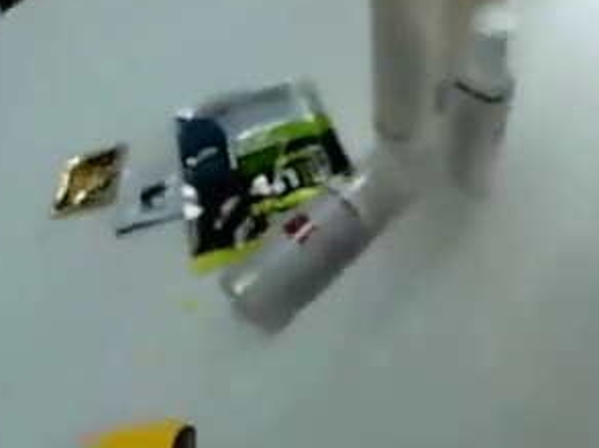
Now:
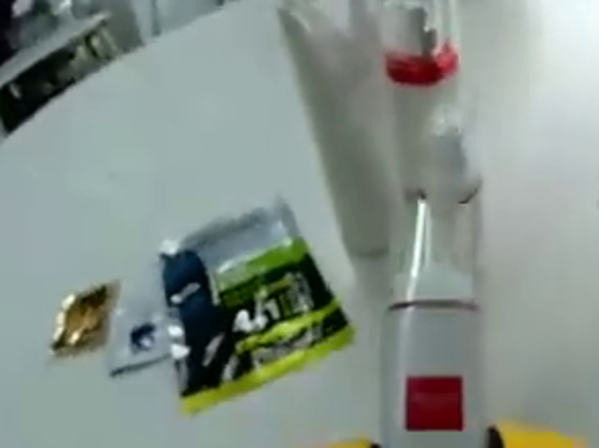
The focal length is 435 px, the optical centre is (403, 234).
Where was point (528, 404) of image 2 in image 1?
[525, 294]
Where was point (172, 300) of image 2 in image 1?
[187, 162]
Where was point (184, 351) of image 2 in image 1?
[197, 211]
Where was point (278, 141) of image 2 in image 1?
[302, 23]
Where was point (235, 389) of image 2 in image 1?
[248, 250]
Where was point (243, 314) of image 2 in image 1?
[261, 179]
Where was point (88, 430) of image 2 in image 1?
[89, 291]
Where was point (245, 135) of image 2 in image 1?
[268, 14]
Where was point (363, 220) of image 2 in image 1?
[396, 101]
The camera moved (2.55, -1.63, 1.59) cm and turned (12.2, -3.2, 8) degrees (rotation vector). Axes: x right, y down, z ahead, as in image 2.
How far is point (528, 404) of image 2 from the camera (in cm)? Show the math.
Same point in image 1: (525, 294)
Lens distortion: too large to triangulate
Depth by eye ≈ 21.7 cm
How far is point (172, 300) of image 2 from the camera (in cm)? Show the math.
Same point in image 1: (187, 162)
Lens distortion: too large to triangulate
Depth by eye ≈ 28.6 cm
